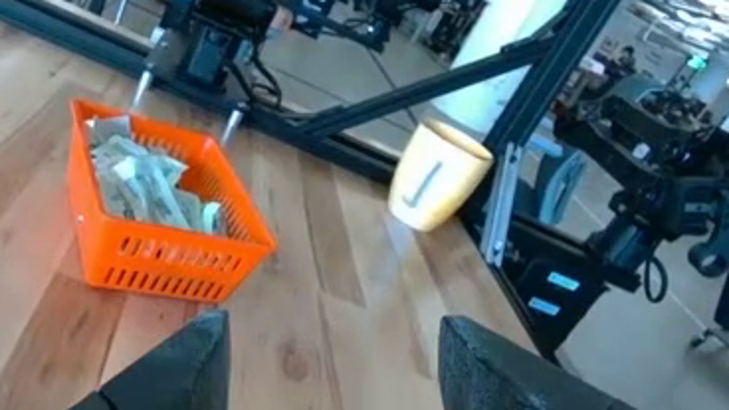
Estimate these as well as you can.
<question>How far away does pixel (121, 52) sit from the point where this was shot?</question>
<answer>696 millimetres</answer>
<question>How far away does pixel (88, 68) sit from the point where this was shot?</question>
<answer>654 millimetres</answer>
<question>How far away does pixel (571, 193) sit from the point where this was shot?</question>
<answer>2438 millimetres</answer>
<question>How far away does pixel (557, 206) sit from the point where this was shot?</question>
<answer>2393 millimetres</answer>
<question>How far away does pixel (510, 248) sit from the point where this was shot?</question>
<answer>880 millimetres</answer>
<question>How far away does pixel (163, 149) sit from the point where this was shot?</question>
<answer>464 millimetres</answer>
